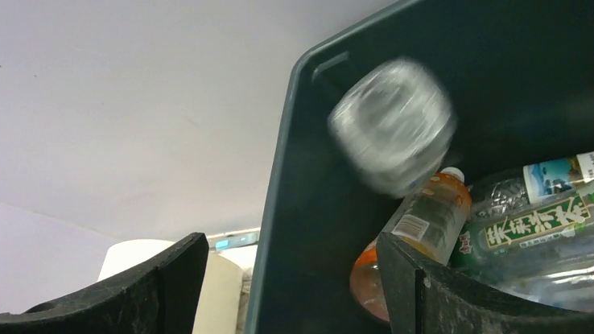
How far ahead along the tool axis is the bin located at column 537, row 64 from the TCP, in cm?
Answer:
16.9 centimetres
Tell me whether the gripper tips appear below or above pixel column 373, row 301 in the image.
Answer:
above
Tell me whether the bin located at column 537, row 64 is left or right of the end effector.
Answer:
right
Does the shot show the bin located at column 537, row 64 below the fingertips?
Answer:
no
